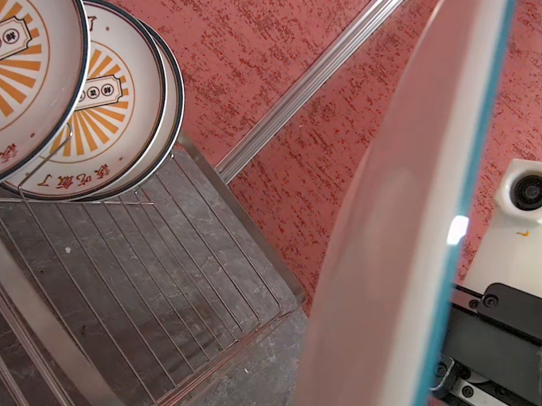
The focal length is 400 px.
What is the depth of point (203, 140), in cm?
84.5
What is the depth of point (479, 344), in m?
0.214
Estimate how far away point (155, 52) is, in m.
0.357
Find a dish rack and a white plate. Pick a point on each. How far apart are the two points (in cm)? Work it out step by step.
Dish rack: at (139, 285), depth: about 42.6 cm
White plate: at (100, 144), depth: about 35.5 cm
Offset across the image: about 12.7 cm
Depth offset = 42.6 - 35.5 = 7.1 cm
Total distance = sqrt(offset across the image^2 + depth offset^2) = sqrt(12.7^2 + 7.1^2) = 14.5 cm
